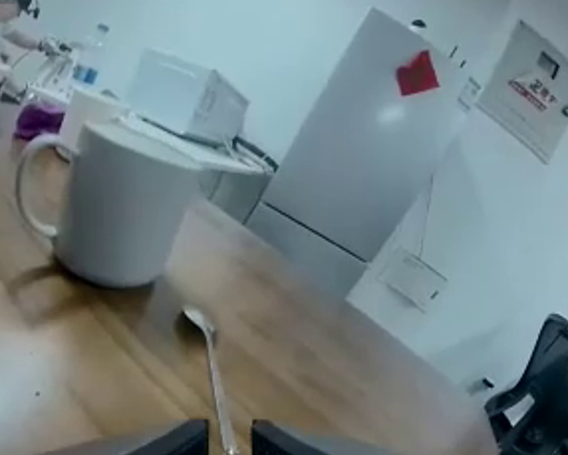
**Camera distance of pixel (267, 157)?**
Maybe 61.2 in.

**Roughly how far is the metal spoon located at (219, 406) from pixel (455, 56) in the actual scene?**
Close to 66.0 in.

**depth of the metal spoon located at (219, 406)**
The metal spoon located at (219, 406) sits about 5.4 in away.

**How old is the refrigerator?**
Its age cannot be determined from the photo.

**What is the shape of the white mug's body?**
The body of the white mug is roughly cylindrical.

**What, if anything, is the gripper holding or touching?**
The gripper does not appear to be holding anything, although the handle of a spoon lies between its fingertips.

